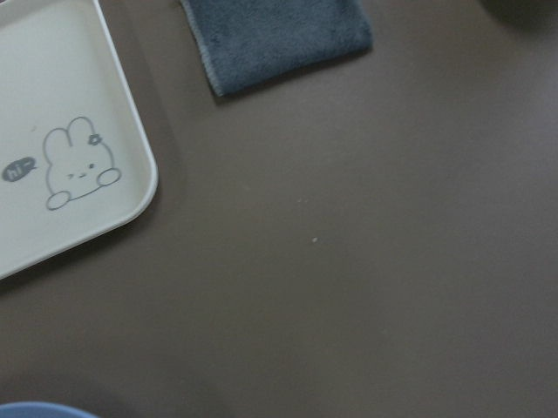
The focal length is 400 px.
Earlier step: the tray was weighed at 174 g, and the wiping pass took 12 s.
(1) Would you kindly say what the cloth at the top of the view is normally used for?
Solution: It is normally used for wiping and drying surfaces.
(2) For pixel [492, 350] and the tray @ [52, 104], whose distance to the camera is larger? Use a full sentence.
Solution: Of pixel [492, 350] and the tray @ [52, 104], the camera is farther from the tray @ [52, 104].
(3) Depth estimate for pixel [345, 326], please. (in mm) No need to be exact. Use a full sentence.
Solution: Seen from the camera, pixel [345, 326] lies at a depth of 256mm.
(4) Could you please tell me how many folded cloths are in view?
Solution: There is one cloth in view.
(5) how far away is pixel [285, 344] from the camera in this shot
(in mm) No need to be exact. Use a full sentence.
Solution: The camera sees pixel [285, 344] at a depth of 258mm.
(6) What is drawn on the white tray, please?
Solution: A winking cartoon bunny
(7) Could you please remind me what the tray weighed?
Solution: 174 g
